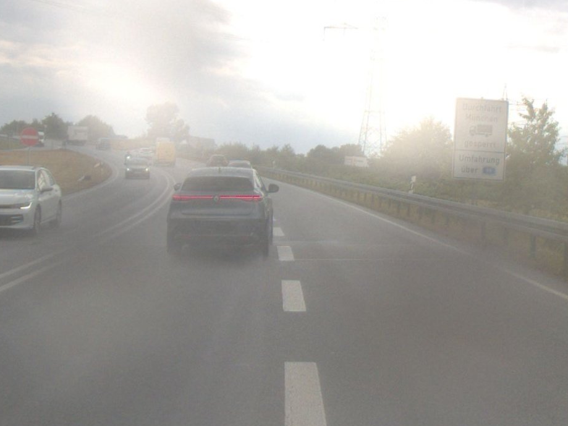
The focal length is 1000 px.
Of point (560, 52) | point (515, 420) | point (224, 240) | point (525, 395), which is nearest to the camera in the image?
point (515, 420)

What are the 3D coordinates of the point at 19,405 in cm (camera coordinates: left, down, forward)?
(174, 121, 681)

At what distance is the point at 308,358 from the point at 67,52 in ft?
121

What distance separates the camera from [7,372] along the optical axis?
25.4 ft

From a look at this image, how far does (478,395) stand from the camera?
6869 mm

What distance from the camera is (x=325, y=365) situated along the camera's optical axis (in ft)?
26.0

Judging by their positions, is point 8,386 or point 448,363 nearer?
point 8,386

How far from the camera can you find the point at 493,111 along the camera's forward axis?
95.3 ft

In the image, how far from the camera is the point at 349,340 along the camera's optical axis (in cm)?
914

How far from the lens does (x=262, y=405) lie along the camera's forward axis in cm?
661

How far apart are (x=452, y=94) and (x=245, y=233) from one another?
1451cm

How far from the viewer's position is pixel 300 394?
22.7 ft

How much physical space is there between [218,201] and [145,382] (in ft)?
29.2

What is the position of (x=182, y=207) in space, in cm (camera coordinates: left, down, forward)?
(163, -9, 1622)

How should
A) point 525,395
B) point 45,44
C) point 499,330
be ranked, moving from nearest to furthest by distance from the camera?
point 525,395 < point 499,330 < point 45,44

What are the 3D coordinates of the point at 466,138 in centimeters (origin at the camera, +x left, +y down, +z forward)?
(-539, -207, 2906)

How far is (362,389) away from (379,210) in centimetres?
2853

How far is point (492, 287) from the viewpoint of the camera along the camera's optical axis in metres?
13.2

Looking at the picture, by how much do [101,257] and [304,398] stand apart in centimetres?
969

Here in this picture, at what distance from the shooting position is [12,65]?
138 feet

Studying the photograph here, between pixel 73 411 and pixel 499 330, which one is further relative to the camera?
pixel 499 330

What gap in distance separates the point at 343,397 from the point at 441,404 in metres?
0.66

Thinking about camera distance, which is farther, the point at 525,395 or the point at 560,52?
the point at 560,52
